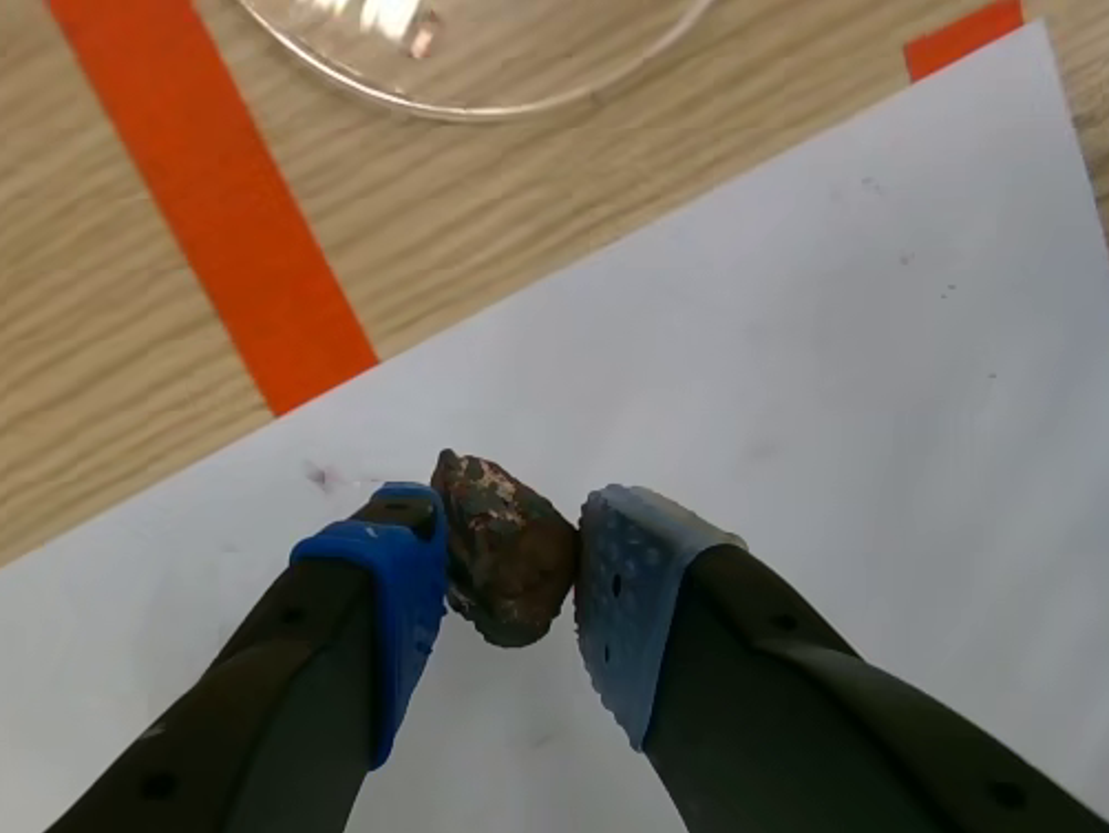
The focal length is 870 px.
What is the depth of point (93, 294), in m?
0.139
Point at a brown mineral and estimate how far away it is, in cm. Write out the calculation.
Location: (502, 551)
Edges: (497, 465), (525, 647)
Size in the image = sqrt((525 - 497)**2 + (647 - 465)**2) = 184 px
Real size ~ 3.1 cm
Distance from the camera = focal length * real size / size in the image = 870 * 3.1 / 184 = 14.7 cm
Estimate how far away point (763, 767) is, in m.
0.096
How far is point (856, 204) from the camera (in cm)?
14.1
